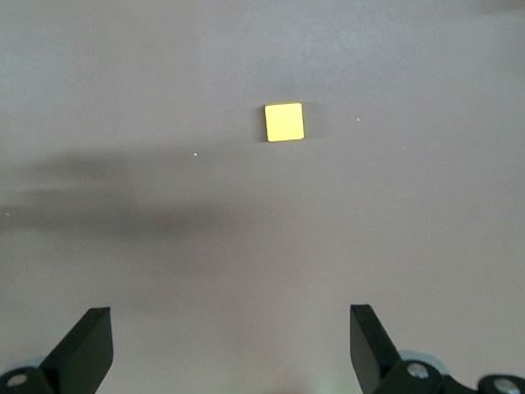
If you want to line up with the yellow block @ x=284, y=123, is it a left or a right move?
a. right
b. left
a
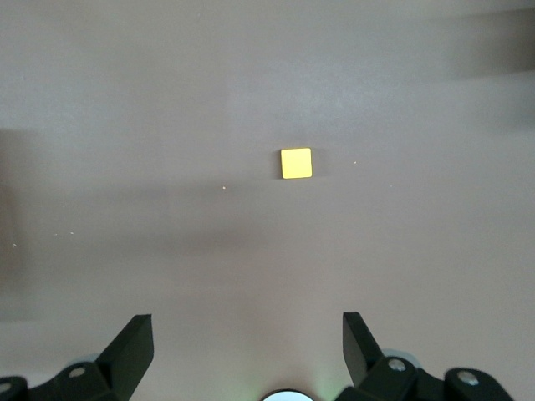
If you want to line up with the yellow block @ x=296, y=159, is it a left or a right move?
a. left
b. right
b
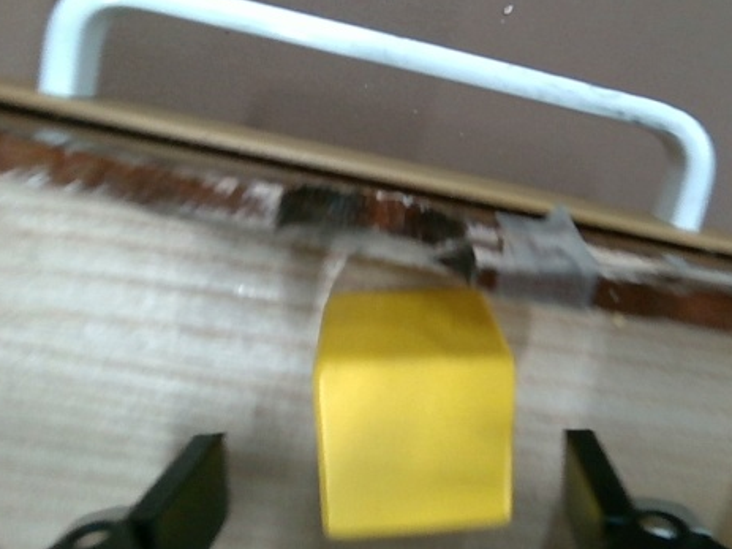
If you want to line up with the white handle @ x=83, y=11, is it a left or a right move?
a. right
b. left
b
